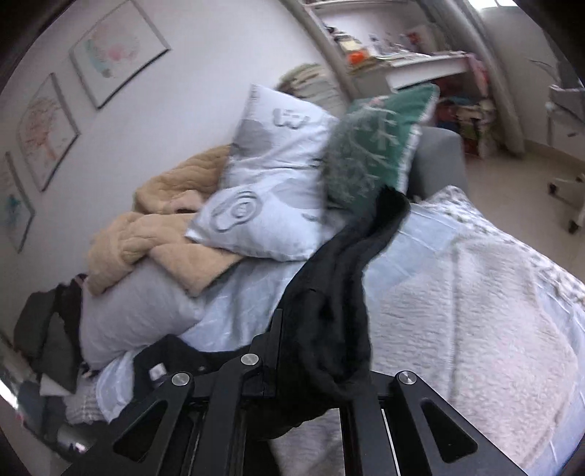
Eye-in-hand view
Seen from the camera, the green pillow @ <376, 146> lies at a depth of 42 cm.
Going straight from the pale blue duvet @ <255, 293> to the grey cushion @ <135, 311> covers 42 cm.
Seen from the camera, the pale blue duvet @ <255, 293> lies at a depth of 54 cm.
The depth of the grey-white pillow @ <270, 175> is 64 cm.
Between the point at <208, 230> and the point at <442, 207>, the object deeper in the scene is the point at <208, 230>.
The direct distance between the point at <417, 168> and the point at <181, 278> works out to 66 cm.
